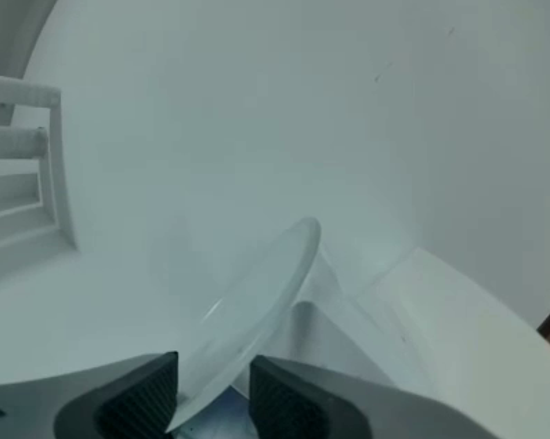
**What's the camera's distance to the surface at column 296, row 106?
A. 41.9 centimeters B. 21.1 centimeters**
A. 41.9 centimeters

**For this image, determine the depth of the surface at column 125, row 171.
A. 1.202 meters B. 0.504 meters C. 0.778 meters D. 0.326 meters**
B. 0.504 meters

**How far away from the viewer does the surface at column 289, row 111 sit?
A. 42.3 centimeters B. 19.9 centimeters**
A. 42.3 centimeters

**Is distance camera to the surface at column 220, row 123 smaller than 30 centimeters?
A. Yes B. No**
B. No

